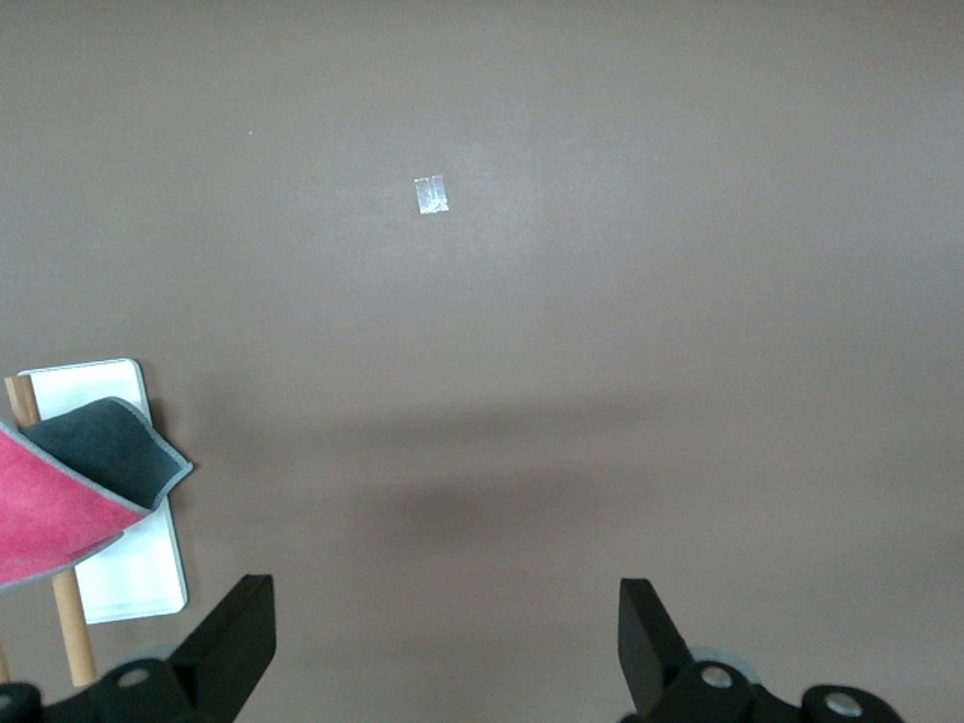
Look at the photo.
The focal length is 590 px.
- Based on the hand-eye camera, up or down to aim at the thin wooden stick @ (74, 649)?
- It's down.
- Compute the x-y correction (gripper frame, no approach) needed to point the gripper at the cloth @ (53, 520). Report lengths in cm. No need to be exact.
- The in-plane displacement from the gripper axis to the cloth @ (53, 520) amounts to 31 cm to the left and 7 cm down.
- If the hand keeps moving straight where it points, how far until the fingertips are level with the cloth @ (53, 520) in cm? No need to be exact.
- Roughly 25 cm.
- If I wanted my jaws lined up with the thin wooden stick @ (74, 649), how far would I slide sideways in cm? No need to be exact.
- For the thin wooden stick @ (74, 649): 31 cm to the left.
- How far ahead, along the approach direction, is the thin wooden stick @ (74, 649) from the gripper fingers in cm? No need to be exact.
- 26 cm or so.
